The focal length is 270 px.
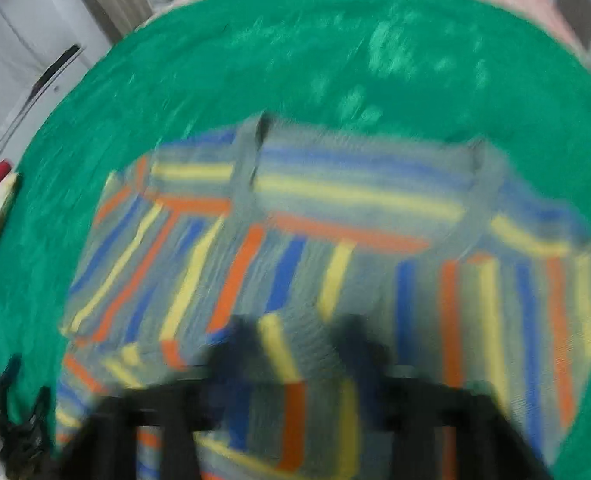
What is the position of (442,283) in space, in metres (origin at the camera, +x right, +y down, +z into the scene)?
(0.078, 0.022, 0.125)

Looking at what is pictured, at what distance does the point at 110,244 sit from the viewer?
0.594 feet

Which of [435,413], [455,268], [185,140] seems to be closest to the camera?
[435,413]

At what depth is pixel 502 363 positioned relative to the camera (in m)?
0.099

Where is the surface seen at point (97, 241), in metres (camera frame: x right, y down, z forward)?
(-0.175, -0.001, 0.187)

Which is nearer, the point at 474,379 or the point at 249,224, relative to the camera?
the point at 474,379

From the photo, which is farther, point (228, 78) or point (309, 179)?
point (228, 78)

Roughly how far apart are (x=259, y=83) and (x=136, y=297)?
0.732 feet

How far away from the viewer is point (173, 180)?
19.5 cm

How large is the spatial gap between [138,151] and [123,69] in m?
0.383

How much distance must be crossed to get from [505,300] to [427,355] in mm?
57

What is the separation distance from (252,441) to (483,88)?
33.9cm

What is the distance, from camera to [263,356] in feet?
0.413

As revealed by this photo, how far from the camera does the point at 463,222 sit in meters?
0.135

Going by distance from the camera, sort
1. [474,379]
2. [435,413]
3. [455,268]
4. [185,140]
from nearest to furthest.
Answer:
[435,413], [474,379], [455,268], [185,140]

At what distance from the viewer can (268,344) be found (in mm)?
129

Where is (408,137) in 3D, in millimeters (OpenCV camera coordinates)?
(81, -74, 169)

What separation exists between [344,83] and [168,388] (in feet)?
0.820

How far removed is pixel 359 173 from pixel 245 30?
1.137 ft

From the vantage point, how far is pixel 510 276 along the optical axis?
0.379ft

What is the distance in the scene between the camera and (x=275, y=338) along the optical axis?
130 mm

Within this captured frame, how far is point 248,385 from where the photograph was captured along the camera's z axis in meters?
0.120

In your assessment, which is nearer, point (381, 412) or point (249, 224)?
point (381, 412)
